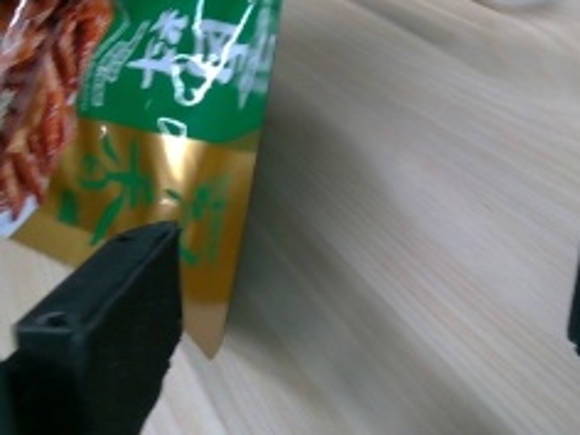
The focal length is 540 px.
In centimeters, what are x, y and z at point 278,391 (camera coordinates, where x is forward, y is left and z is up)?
(15.8, 0.3, -5.1)

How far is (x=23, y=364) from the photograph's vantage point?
0.213ft

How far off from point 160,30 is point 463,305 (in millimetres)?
131

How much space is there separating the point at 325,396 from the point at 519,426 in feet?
0.171

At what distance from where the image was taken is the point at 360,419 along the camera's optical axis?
146mm

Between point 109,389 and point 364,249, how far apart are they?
115mm

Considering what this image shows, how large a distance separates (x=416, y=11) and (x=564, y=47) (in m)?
0.067

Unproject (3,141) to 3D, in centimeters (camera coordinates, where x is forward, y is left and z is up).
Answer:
(24.5, 12.7, 3.4)

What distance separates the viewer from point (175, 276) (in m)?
0.093

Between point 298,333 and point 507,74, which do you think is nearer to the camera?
point 298,333

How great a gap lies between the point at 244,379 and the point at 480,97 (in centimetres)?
12.9

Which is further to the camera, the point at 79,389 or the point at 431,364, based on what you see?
the point at 431,364

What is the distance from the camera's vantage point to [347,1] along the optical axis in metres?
0.251

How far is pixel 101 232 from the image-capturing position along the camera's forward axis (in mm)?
203

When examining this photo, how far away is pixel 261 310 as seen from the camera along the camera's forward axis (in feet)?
0.575

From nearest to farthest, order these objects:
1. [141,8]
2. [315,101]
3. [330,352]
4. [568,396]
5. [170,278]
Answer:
[170,278], [568,396], [330,352], [141,8], [315,101]

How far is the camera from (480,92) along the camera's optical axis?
0.194 metres

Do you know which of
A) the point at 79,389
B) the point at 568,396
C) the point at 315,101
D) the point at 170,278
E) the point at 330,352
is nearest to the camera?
the point at 79,389

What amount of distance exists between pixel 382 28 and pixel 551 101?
0.084m

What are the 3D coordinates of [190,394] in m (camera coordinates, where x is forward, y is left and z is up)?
(0.167, 0.030, -0.055)

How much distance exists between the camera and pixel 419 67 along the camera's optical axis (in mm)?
212

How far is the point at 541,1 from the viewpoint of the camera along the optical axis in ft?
0.687

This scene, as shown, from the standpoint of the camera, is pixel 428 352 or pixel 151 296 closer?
pixel 151 296
